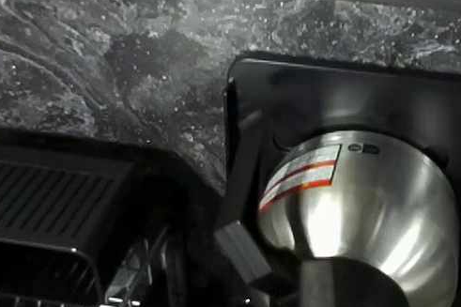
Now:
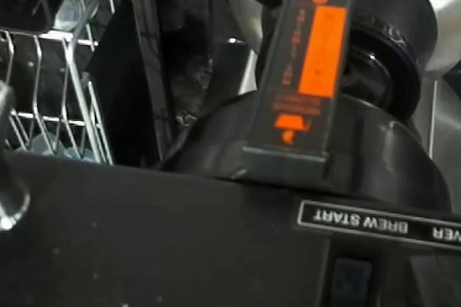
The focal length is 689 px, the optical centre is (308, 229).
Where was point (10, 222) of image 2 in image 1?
out of view
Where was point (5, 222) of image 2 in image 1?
out of view
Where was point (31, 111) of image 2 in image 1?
out of view
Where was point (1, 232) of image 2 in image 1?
out of view
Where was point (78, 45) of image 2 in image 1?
out of view
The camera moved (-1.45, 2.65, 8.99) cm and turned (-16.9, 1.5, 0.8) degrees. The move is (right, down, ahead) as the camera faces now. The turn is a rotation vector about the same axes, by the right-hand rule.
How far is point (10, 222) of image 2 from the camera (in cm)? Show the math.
In image 1: out of view, so can't triangulate
Estimated depth ≈ 18.6 cm
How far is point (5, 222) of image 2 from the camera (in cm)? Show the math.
In image 1: out of view, so can't triangulate
Estimated depth ≈ 18.5 cm
